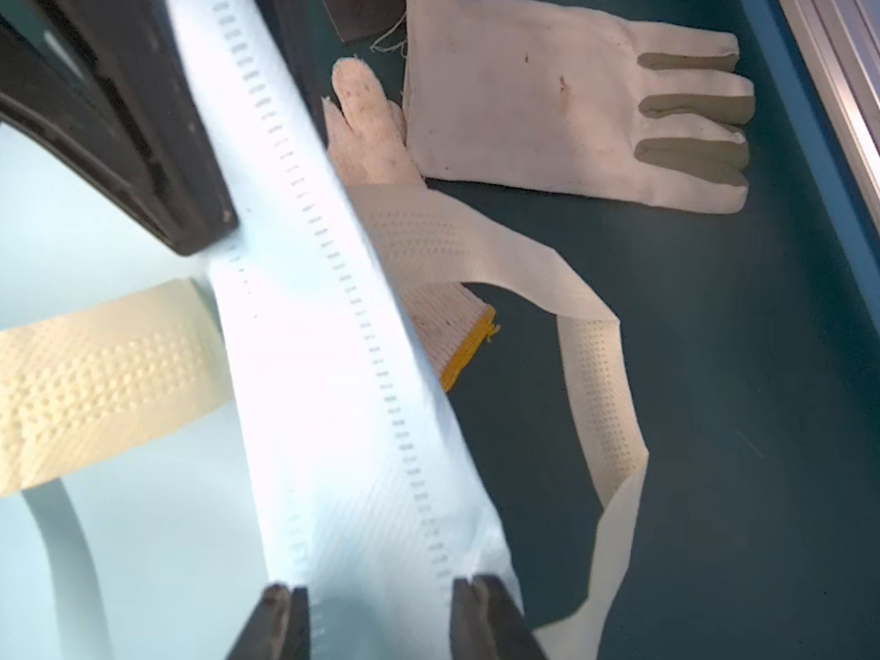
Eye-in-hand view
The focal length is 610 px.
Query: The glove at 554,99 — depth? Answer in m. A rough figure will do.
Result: approximately 0.40 m
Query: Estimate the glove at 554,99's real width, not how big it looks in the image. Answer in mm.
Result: approximately 129 mm
